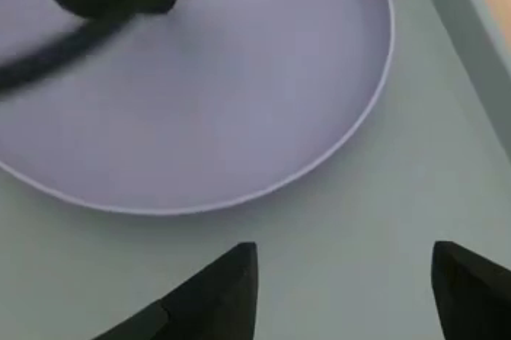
With the least rotation, the arm should get the tray at (x=9, y=270) off the edge of the image. Should the camera yaw right or left?
Right
If you covered the half of the photo that does show the part of the tray at (x=9, y=270), which half would stay visible, left or right?
Right
